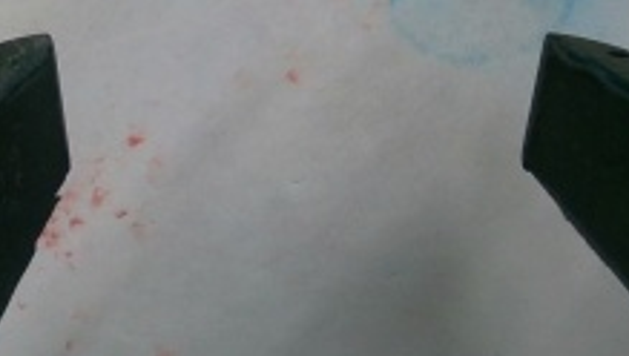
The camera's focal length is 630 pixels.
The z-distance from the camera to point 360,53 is 161 millimeters.
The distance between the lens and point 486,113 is 145 millimeters.
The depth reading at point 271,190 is 150 millimeters.
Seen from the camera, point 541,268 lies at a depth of 129 millimeters.
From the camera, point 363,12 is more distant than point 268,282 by 25 millimeters.
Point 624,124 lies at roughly 83 millimeters from the camera.
